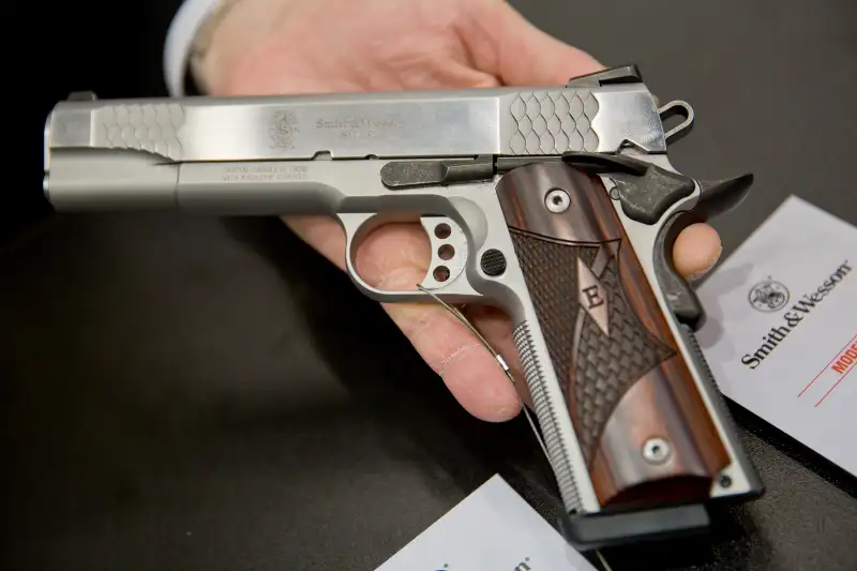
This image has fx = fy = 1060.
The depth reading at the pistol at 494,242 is 315 millimeters.
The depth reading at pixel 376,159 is 335 millimeters.
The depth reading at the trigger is 338 millimeters.
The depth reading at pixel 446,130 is 332 millimeters.
